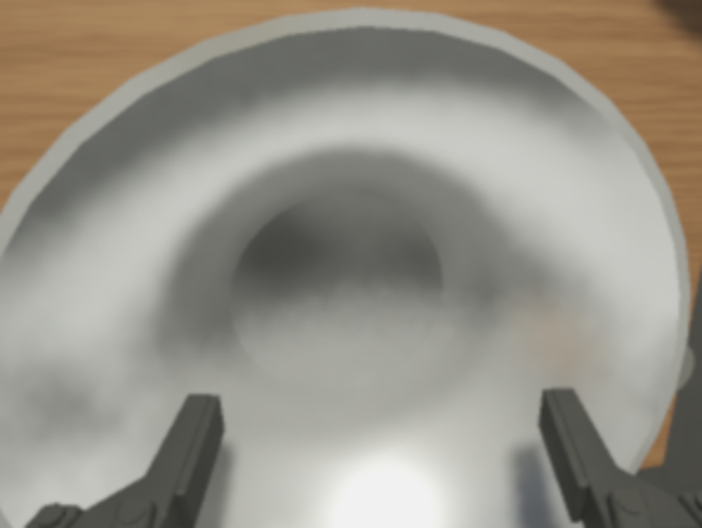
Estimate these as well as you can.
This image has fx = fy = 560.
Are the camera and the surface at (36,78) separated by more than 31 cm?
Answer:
no
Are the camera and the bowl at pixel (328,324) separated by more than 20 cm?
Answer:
no
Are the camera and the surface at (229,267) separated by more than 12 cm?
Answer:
yes
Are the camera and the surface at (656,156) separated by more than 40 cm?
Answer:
no
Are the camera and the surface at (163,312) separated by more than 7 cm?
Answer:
yes
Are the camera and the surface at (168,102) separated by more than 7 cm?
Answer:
yes
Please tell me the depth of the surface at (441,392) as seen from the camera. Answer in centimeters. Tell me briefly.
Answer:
Its depth is about 18.0 cm.
